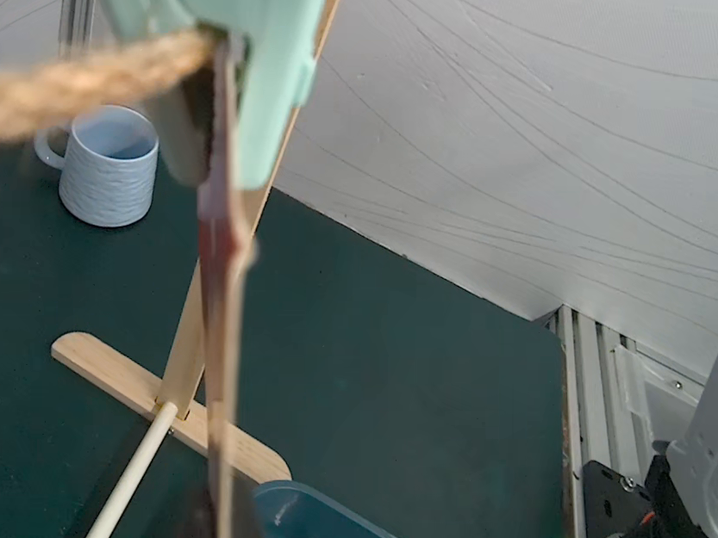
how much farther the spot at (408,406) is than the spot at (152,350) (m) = 0.09
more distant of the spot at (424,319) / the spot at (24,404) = spot at (424,319)
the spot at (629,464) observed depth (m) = 0.67
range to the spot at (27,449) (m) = 0.41
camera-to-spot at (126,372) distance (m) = 0.47
